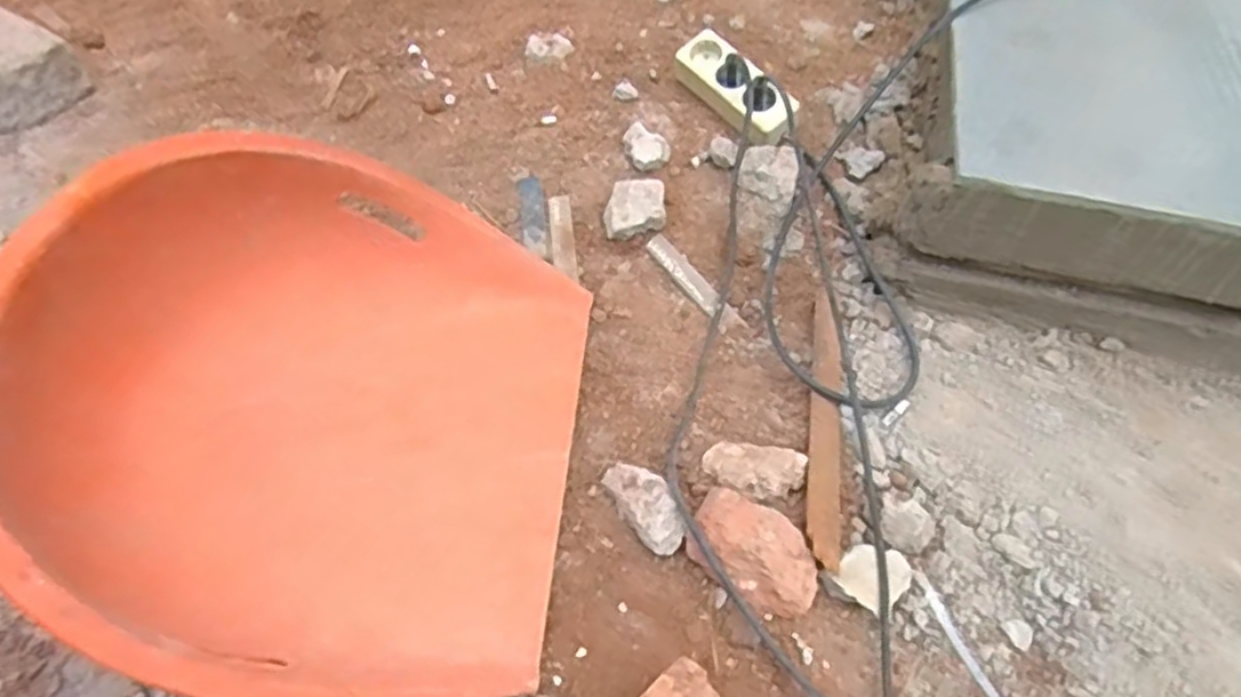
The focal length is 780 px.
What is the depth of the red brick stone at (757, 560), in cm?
63.1
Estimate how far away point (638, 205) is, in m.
0.811
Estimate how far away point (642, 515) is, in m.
0.645
